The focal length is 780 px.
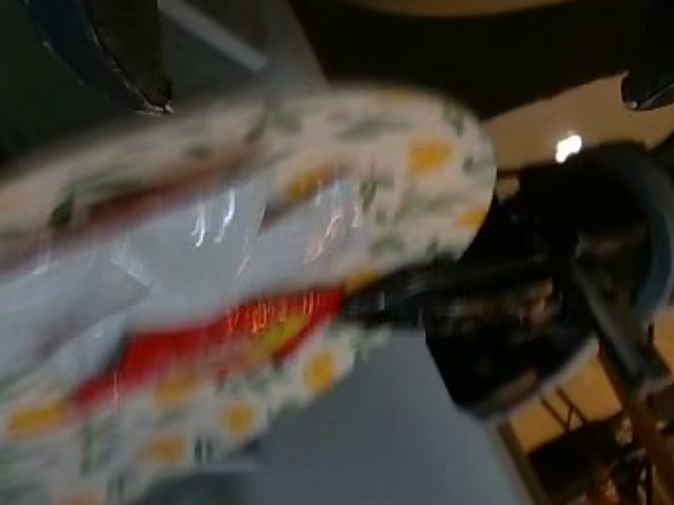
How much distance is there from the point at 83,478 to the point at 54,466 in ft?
0.062

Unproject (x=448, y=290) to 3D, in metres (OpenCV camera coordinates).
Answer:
(0.035, 0.012, 0.250)

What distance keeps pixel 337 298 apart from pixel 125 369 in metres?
0.065

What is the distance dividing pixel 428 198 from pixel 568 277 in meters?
0.061

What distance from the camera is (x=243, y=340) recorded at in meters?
0.232

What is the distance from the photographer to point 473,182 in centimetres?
21.4

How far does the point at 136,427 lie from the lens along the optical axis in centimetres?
25.7

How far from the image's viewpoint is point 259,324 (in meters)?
0.227

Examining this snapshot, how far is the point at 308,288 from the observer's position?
22.3cm

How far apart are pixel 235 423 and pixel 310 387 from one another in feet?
0.101

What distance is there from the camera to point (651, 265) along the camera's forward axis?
0.825 ft

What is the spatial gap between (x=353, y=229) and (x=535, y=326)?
0.422ft

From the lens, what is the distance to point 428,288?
0.247 meters

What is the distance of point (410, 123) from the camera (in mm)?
182

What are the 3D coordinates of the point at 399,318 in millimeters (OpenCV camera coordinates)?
(20, 21, 256)

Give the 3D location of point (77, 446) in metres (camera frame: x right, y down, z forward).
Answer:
(-0.082, 0.061, 0.249)

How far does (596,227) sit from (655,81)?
0.515ft

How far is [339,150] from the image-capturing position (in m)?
0.176
